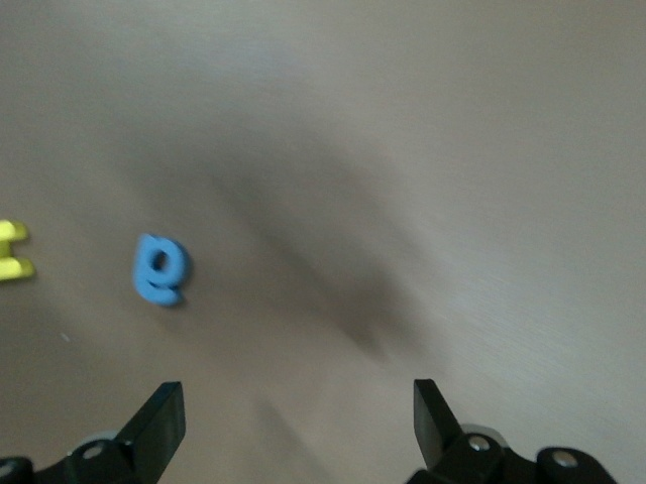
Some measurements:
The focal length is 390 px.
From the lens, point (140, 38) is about 0.200m away.
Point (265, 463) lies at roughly 0.200m from the camera.
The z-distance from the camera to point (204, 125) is 0.198m.
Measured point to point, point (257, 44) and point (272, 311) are 0.133m apart.
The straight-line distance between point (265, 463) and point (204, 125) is 0.176m.
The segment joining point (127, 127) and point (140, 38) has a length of 0.046m.
